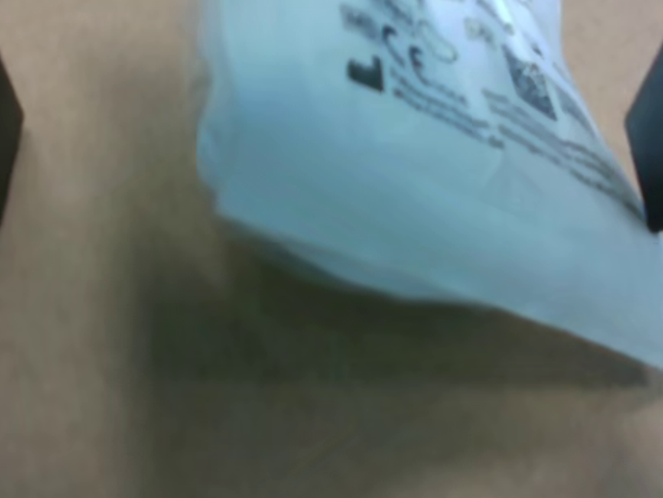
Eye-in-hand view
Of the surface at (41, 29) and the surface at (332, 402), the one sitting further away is the surface at (41, 29).
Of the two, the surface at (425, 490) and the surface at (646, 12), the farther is the surface at (646, 12).
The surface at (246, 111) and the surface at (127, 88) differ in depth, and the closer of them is the surface at (246, 111).
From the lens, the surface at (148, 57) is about 5 inches away.
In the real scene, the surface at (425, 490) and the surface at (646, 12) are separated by 5 inches, point to point.
